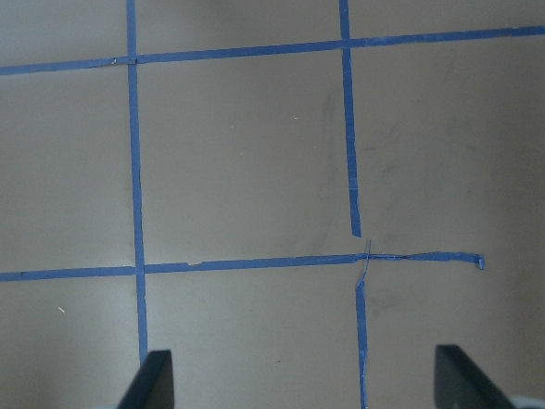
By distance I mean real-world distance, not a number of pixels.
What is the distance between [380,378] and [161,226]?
0.296 meters

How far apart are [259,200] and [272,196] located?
0.048ft

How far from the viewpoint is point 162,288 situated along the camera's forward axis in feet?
1.596

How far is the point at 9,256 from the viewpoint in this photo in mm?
494

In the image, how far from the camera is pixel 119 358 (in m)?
0.487

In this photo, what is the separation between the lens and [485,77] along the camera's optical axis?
47.5 centimetres

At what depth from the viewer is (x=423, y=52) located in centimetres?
47.8

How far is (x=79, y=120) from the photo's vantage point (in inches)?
19.40

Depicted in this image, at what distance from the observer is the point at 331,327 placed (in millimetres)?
478

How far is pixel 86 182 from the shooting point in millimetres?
492

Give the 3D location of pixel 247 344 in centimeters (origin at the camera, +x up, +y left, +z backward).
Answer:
(-15.7, 2.8, -48.2)

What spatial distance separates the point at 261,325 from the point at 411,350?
0.166 m

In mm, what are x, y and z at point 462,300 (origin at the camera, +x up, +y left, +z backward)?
(-106, -207, -473)

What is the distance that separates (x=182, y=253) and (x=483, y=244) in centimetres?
33.4

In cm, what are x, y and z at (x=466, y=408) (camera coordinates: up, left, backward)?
(-5.8, -5.5, -12.3)

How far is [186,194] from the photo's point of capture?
48.7 cm

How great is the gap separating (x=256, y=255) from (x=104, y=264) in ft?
0.572

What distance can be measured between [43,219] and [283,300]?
0.955ft
